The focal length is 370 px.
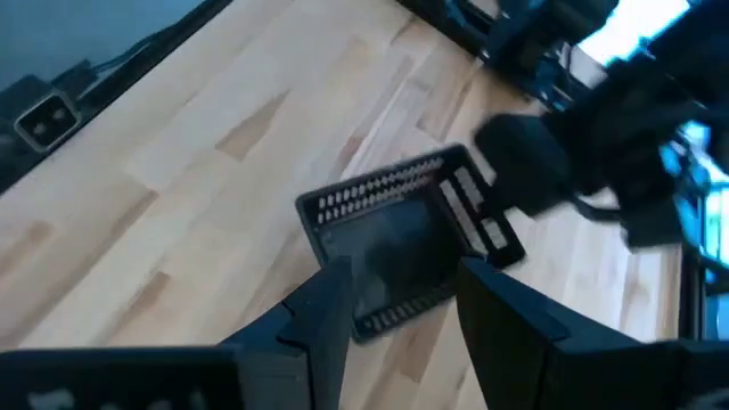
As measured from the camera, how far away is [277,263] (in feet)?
1.168

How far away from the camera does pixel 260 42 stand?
436 millimetres

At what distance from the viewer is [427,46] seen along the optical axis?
0.530m

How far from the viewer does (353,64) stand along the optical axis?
47.2 centimetres

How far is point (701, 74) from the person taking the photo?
210mm

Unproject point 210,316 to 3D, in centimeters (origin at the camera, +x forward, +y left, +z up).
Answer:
(32.2, 14.1, -9.5)

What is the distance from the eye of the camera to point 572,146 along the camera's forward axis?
26.3 centimetres

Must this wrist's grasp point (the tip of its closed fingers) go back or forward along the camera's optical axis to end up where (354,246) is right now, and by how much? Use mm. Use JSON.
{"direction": "forward", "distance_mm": 235}

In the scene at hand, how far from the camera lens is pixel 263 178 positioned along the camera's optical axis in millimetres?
380

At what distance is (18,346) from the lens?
273mm

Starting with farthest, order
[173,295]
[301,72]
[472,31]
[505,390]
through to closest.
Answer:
[472,31]
[301,72]
[173,295]
[505,390]

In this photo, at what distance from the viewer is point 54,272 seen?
295 mm

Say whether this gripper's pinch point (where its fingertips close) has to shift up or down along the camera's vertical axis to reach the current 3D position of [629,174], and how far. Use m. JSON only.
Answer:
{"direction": "up", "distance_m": 0.040}

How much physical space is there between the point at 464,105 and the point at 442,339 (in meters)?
0.312

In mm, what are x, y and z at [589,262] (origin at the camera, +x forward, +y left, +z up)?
(489, -290, -74)

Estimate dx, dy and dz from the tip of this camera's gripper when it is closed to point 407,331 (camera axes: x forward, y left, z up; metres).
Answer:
(0.266, -0.026, -0.109)

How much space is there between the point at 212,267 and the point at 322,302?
0.297 meters

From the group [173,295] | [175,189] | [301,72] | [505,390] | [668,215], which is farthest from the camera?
[301,72]

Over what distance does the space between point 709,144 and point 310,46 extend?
401 millimetres

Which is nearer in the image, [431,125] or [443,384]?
[443,384]

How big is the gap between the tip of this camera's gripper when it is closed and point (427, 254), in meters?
0.259

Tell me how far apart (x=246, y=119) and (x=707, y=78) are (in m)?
0.375

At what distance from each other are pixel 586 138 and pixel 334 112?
27.2cm

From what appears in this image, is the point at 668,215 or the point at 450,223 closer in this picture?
the point at 668,215

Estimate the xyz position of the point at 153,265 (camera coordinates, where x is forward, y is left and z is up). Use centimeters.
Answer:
(32.0, 19.0, -5.1)

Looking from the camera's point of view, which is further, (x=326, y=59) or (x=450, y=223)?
(x=326, y=59)

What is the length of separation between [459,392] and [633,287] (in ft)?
1.006
